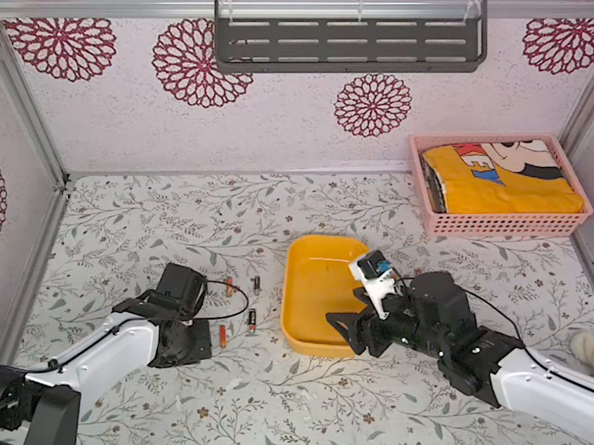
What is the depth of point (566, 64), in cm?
108.6
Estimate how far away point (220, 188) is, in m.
1.22
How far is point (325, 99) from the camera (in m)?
1.14
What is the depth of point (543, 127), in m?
1.20
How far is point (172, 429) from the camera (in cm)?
86.6
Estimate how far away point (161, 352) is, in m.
0.67
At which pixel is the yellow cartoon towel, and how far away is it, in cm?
(503, 177), 113.5 cm
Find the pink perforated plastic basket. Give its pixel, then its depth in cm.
(471, 185), 108.7 cm
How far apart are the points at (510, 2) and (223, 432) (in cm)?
90.8
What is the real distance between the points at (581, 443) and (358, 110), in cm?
76.2
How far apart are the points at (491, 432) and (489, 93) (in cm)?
69.0
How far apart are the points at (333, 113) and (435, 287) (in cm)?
61.7
